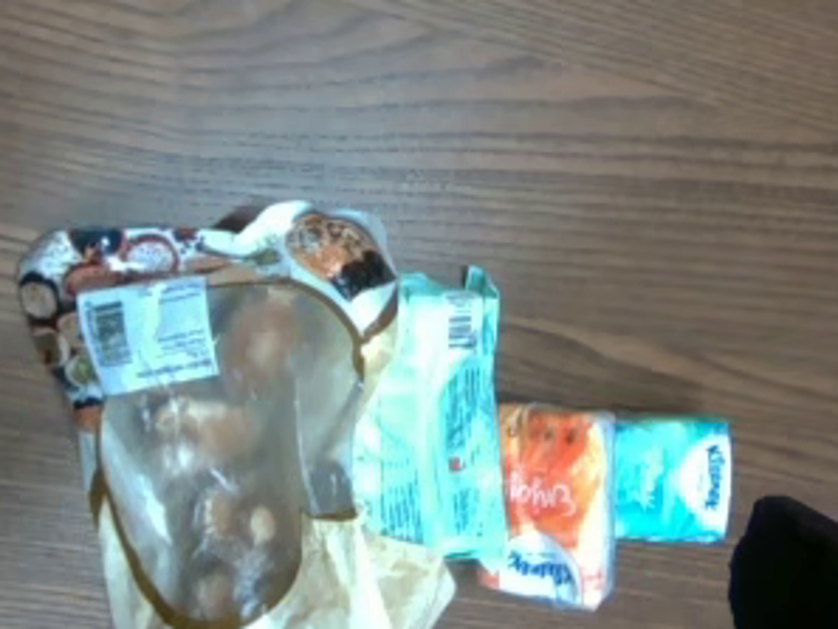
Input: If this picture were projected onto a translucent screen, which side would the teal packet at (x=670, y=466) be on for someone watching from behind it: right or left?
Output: left
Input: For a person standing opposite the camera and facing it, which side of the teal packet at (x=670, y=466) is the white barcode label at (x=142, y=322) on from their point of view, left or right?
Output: right
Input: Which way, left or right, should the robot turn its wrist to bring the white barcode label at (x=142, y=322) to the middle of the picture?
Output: left
